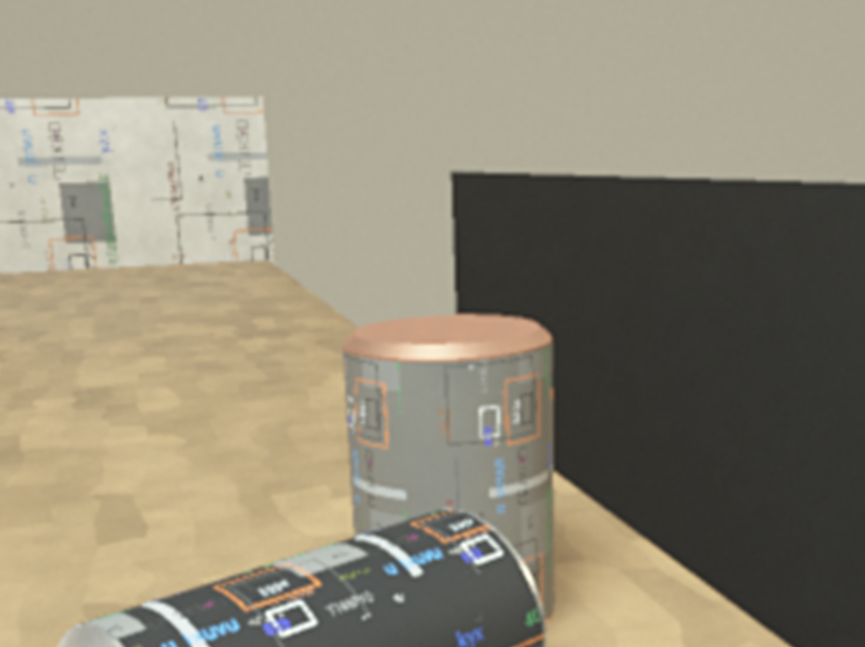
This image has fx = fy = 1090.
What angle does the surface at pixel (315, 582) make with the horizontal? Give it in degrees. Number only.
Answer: 16
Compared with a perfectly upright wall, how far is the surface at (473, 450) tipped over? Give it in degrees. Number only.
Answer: 0
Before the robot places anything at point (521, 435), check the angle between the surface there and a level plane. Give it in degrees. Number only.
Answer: 90
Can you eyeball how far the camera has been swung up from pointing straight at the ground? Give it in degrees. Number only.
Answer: 81
